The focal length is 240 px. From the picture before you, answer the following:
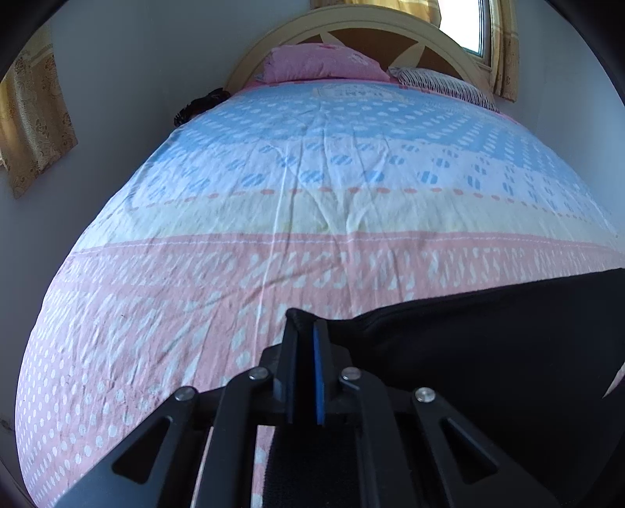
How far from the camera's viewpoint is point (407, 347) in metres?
0.110

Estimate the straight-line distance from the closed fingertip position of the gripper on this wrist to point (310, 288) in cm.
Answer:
4.5

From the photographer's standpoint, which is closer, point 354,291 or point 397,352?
point 397,352

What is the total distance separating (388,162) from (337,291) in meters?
0.214

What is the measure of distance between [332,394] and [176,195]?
29.8 centimetres

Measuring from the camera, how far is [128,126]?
3.035ft

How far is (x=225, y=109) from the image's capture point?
61.4 centimetres

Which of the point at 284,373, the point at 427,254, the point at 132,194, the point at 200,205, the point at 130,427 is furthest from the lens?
the point at 132,194

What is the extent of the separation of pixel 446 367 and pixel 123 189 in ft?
1.629

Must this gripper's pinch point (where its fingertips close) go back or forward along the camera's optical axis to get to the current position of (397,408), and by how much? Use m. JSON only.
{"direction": "back", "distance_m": 0.071}

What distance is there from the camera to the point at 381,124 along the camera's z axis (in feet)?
1.333

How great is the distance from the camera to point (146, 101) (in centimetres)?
102.1

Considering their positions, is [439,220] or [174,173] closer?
[439,220]

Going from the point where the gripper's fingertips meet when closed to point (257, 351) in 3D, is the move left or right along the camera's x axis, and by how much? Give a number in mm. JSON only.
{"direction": "left", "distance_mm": 30}

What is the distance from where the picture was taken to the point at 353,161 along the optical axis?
290 mm

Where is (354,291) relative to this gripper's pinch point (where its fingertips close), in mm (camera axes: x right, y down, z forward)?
(35, -17, 37)

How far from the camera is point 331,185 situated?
0.831 feet

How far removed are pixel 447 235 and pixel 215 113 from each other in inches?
28.69

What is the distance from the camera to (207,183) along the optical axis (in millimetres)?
278

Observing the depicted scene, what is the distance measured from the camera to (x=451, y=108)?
605 mm

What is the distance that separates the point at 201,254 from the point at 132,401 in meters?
0.136

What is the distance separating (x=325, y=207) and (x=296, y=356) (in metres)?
0.170

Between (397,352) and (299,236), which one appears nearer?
(397,352)

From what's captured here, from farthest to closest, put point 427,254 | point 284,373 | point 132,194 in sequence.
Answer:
1. point 132,194
2. point 427,254
3. point 284,373

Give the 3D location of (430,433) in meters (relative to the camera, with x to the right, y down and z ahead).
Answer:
(0.033, 0.044, 0.045)

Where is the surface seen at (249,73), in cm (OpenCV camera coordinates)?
(-35.4, -124.0, 113.6)

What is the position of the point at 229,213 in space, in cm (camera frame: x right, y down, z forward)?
(-7.7, -5.4, 23.2)
